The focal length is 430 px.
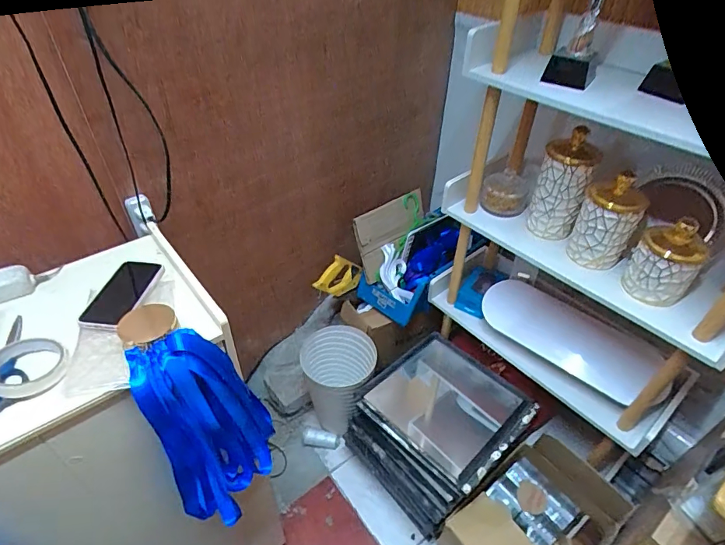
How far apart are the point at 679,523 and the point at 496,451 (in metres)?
0.38

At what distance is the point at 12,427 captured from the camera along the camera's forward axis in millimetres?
530

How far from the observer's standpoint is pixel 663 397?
95.6 cm

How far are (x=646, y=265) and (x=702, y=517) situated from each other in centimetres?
42.0

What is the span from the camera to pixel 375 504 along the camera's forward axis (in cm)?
124.9

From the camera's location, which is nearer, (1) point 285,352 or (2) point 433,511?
(2) point 433,511

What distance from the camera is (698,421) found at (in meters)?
1.10

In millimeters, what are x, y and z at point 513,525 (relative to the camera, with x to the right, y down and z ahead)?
(366, 613, 1052)

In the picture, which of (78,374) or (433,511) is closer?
(78,374)

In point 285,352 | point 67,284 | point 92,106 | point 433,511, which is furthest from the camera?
point 285,352

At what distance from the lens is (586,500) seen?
110.7cm

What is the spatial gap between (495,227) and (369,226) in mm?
406

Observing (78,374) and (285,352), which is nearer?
(78,374)

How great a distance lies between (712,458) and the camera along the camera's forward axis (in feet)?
2.60

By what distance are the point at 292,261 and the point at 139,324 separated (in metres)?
0.80

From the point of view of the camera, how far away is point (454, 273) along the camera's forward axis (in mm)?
1223

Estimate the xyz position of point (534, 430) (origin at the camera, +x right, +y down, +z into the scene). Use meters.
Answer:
(0.501, 0.460, 1.268)

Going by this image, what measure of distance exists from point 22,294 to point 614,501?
4.374ft

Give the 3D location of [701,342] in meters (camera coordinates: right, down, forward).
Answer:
(0.594, 0.123, 0.761)

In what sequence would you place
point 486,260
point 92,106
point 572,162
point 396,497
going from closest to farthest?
point 92,106 < point 572,162 < point 396,497 < point 486,260

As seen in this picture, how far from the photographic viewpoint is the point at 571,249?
0.91 m

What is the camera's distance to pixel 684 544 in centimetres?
68.6

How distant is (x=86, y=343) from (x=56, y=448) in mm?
137
